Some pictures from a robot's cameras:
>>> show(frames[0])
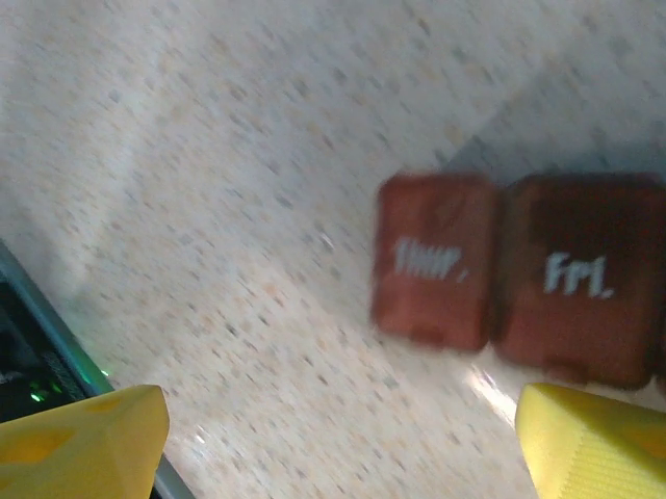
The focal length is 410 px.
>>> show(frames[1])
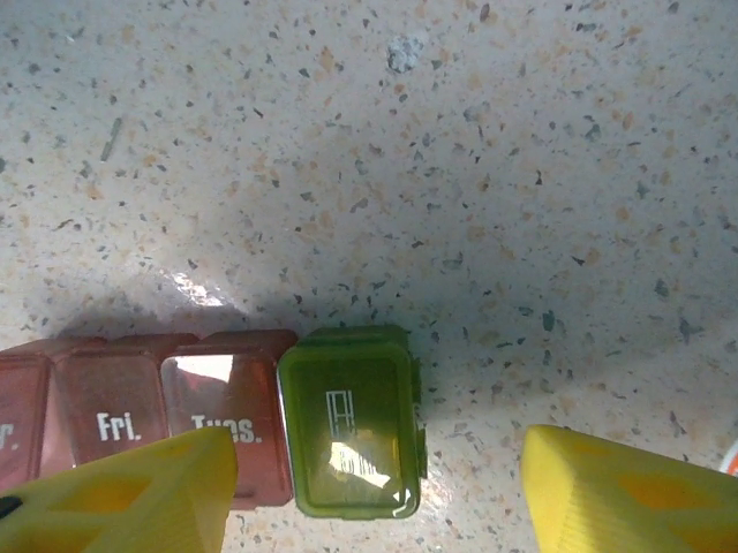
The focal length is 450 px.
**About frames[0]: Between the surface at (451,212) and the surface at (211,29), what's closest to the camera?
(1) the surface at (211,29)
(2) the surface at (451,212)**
2

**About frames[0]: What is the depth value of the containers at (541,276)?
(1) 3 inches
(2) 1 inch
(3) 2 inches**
1

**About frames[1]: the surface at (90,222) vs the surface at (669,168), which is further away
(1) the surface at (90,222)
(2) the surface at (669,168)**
1

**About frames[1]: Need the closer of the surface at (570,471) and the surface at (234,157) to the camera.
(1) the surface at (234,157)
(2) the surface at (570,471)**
2

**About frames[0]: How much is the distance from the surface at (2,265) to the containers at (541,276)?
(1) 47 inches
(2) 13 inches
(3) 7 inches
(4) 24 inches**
2

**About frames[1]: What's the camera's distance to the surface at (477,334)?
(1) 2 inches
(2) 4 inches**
2

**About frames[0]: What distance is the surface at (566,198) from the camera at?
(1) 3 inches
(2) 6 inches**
1

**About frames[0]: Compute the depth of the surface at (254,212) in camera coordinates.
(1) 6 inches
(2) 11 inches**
1

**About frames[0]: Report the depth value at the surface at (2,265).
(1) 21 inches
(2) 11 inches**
2

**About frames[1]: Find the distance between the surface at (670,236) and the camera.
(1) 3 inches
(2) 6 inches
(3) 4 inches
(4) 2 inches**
3

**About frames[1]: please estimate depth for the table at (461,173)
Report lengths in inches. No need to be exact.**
4 inches.

